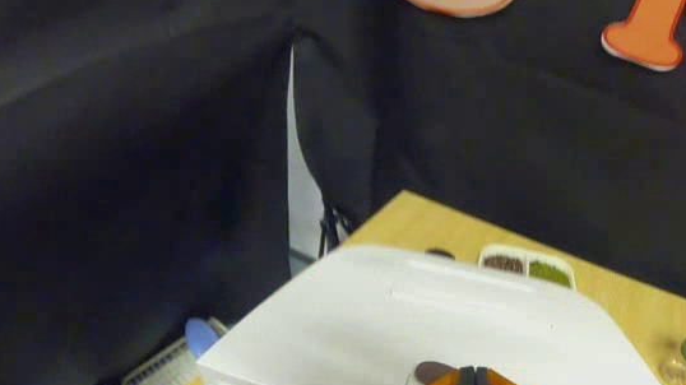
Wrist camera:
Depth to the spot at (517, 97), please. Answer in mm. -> 636 mm
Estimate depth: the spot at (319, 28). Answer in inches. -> 35.6 in
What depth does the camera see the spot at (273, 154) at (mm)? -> 1120 mm
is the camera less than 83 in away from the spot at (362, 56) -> yes
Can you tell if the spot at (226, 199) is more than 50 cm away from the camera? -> yes
